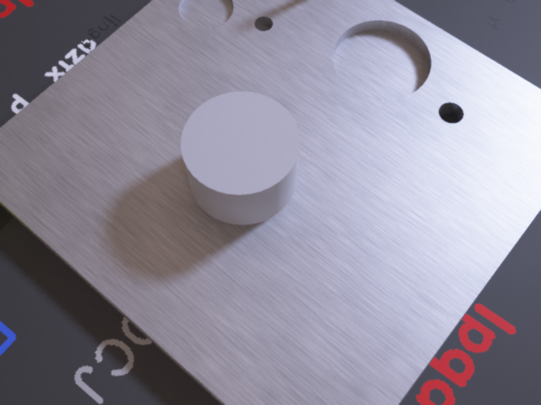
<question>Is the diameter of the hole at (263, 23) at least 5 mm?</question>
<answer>Yes</answer>
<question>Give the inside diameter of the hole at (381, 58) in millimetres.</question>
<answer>47 mm</answer>
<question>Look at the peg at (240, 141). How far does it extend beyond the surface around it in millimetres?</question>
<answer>29 mm</answer>
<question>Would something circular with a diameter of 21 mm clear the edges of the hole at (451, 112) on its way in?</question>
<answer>No</answer>
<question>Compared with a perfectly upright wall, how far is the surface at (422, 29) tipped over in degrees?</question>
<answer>90 degrees</answer>
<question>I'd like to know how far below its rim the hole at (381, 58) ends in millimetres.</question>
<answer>7 mm</answer>
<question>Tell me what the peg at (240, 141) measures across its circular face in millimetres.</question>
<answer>47 mm</answer>
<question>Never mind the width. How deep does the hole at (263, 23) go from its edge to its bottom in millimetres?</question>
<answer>7 mm</answer>
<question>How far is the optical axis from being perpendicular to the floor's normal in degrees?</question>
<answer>65 degrees</answer>
